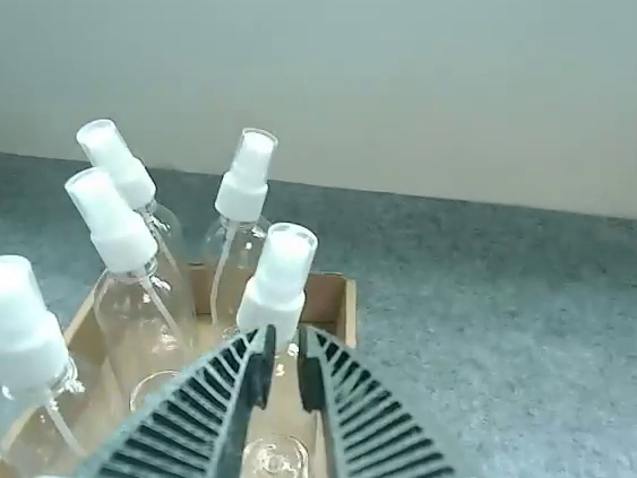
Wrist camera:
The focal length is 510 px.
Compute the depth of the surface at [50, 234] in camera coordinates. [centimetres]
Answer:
40.2 cm
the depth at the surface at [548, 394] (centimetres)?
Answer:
30.1 cm
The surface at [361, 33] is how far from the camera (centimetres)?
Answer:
38.9 cm
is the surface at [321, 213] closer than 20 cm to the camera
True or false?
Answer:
false
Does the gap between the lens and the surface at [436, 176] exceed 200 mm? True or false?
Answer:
true
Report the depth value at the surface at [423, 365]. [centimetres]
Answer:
31.5 cm
